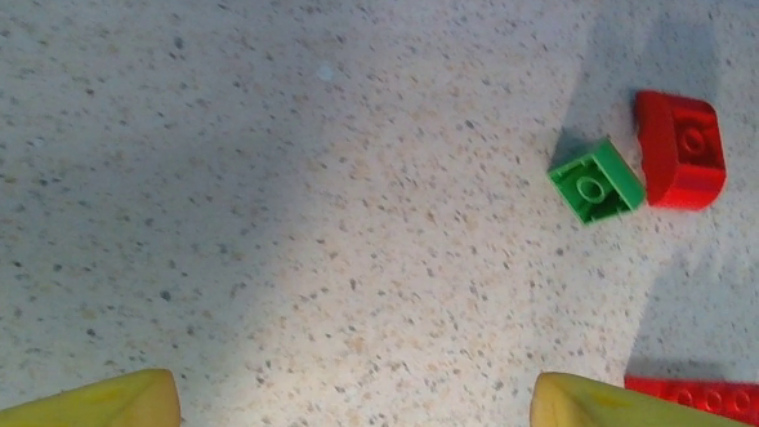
the green lego located at [597, 183] horizontal side vs hand: right
remaining end effector advance to the red lego located at [683, 154] (millimetres): 170
the red lego located at [683, 154] left/right of gripper: right
